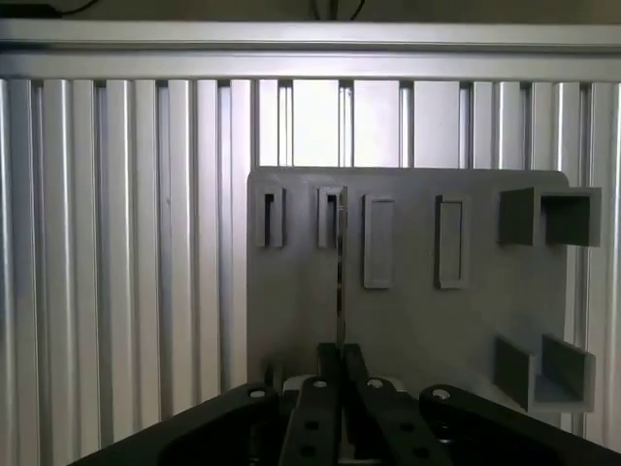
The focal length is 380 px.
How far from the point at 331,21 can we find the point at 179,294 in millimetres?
203

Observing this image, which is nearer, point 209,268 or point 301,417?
point 301,417

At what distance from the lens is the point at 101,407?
249 mm

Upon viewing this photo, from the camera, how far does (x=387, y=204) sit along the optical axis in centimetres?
24.0

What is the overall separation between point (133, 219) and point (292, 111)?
12.6 centimetres

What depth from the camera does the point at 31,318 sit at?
0.247 metres

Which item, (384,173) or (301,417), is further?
(384,173)

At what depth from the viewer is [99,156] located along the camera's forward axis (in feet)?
0.817

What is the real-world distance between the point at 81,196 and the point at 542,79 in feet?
1.029

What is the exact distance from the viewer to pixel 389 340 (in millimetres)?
245

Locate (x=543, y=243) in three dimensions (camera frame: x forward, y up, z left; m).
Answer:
(0.246, -0.004, -0.152)

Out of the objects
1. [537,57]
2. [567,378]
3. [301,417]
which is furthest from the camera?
[537,57]

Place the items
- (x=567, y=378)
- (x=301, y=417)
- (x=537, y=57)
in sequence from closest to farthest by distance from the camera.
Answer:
(x=301, y=417) < (x=567, y=378) < (x=537, y=57)

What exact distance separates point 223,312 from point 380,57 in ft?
0.643

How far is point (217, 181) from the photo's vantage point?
250 millimetres

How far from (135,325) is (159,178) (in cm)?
9.8

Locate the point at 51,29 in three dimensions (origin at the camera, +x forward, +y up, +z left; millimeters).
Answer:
(244, 134, 167)

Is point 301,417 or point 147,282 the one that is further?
point 147,282

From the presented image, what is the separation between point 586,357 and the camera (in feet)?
0.688

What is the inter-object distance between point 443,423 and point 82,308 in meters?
0.236

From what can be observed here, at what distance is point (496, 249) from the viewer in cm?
24.4

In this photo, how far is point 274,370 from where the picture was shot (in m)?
0.242

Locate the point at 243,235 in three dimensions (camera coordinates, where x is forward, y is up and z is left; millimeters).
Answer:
(249, 1, 43)
